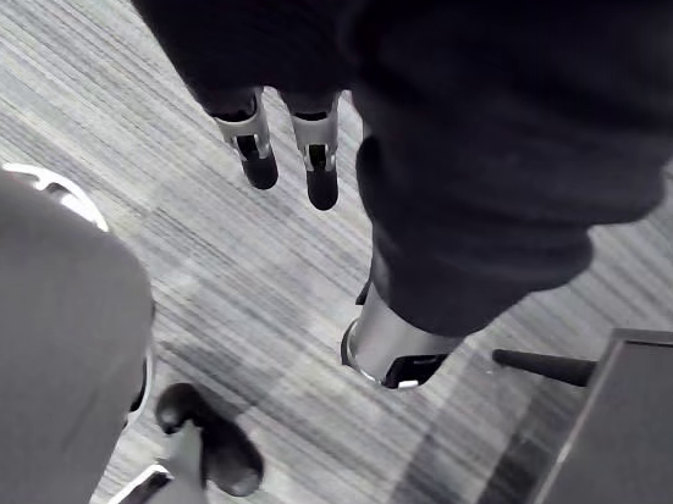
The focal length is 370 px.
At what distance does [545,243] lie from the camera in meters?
0.07

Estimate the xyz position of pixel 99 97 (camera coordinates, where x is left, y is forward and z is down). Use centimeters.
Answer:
(35.0, 57.5, -23.0)

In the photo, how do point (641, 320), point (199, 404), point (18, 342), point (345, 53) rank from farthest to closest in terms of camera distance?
point (641, 320)
point (199, 404)
point (18, 342)
point (345, 53)

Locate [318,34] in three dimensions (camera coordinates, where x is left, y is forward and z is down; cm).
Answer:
(0.3, 7.2, -4.2)

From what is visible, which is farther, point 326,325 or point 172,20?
point 326,325

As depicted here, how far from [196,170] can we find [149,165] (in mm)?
65

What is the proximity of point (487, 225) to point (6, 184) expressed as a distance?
157mm

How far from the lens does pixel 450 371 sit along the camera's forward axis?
2.111 feet

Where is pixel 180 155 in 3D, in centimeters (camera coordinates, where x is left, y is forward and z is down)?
(23.8, 58.5, -14.7)

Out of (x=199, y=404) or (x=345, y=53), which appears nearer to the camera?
(x=345, y=53)

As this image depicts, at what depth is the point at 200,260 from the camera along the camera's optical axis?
0.58 m

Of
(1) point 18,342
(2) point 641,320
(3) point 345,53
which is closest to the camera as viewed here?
(3) point 345,53

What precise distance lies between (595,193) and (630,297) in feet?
2.96

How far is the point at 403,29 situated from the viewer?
53 millimetres

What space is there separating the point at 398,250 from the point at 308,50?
0.05 meters

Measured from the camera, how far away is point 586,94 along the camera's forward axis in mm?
46

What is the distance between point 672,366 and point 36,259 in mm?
485

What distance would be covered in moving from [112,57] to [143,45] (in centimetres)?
4.8

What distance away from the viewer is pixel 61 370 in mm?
140

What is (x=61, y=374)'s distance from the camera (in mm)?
140

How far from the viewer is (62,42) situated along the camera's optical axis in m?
0.57

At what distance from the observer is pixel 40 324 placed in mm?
133

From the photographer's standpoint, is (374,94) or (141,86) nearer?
(374,94)
